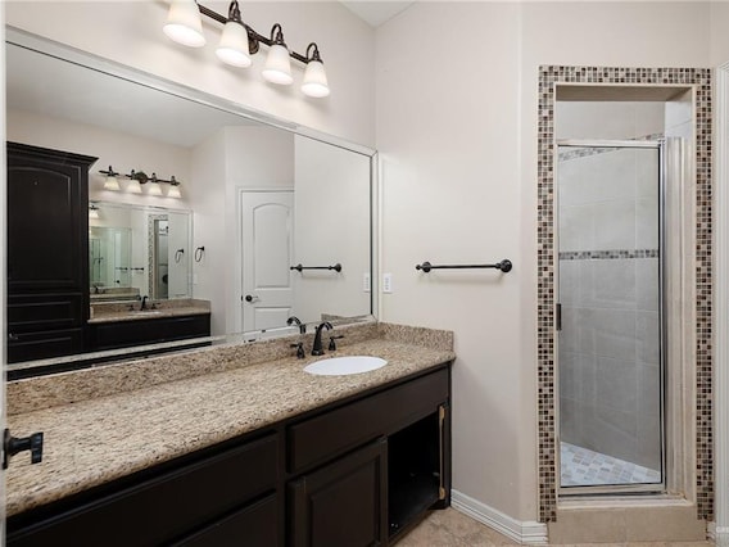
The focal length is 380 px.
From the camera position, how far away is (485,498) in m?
1.87

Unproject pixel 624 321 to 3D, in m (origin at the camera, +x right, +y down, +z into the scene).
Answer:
(1.59, 0.29, 2.24)

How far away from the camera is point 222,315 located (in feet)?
5.60

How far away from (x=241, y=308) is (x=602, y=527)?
77.5 inches

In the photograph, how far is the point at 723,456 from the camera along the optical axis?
1.64 metres

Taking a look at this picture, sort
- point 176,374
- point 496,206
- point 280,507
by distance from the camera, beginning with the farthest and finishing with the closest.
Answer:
point 496,206
point 176,374
point 280,507

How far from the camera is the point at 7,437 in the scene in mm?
713

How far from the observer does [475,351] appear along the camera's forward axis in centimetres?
191

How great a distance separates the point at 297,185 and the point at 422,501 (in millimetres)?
1740

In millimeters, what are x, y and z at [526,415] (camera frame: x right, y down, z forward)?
(769, 670, 1751)

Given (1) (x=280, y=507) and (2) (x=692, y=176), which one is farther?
(2) (x=692, y=176)

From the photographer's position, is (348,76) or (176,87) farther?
(348,76)

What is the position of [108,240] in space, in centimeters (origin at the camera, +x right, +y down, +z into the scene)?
(-91, -12, 138)

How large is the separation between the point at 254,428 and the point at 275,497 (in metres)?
0.27

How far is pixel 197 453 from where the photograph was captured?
1.04 metres

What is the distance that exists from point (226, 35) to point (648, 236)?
2.26 metres

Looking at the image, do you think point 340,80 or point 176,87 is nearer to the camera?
point 176,87

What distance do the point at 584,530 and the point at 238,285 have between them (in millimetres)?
1976

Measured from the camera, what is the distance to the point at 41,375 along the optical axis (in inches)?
48.0

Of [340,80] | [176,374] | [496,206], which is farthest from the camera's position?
[340,80]

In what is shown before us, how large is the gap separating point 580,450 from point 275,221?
7.79 feet

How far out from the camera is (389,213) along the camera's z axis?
7.53 feet

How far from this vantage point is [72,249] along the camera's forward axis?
1302 mm
